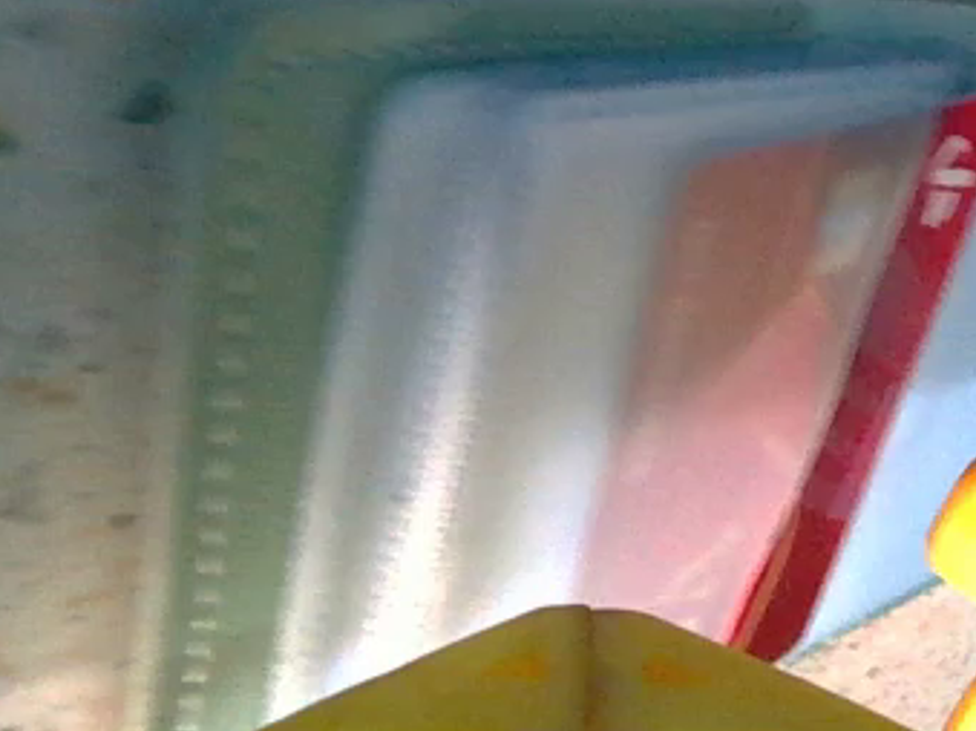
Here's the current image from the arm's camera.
Expressed in the hand's own frame, the displacement to the reddish credit card at pixel x=971, y=130 is 39 mm right, 32 mm up and 42 mm forward.
